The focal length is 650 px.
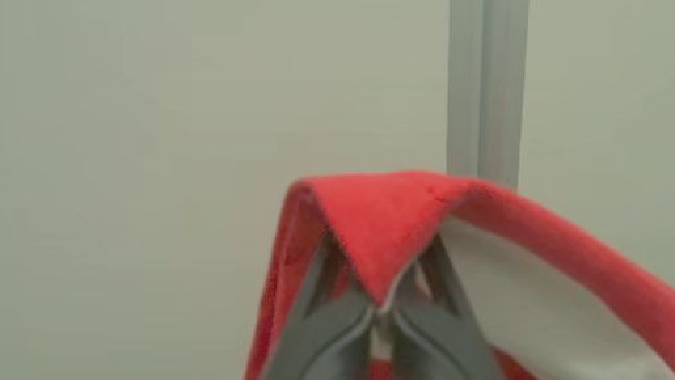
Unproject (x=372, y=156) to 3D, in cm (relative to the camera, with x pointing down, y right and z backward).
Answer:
(-2.5, 2.6, -47.8)

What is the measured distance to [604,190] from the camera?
56.1 centimetres

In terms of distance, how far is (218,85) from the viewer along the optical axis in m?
0.433

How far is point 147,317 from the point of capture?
0.456 m

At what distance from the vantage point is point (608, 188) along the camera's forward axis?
56.1 centimetres

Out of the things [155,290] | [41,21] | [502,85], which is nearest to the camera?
[41,21]

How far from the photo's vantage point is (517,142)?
1.711ft

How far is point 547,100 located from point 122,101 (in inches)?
12.96

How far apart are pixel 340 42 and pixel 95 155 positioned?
18.2cm

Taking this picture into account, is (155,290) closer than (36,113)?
No

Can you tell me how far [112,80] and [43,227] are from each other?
106mm

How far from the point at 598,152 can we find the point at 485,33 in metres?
0.156

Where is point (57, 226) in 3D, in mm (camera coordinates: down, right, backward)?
(23, -183, -422)

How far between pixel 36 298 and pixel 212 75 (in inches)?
7.44

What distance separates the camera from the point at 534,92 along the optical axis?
517 mm

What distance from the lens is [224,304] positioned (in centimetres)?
47.1

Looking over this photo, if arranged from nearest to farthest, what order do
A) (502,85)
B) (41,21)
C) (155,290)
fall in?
1. (41,21)
2. (155,290)
3. (502,85)

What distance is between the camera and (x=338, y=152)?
470 mm

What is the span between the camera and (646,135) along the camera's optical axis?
56.0cm

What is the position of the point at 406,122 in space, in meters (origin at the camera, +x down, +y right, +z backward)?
(-0.051, 0.052, -0.481)

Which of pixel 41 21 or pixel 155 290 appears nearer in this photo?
pixel 41 21

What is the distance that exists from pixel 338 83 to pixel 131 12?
14.5 cm

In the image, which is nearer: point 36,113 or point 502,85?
point 36,113
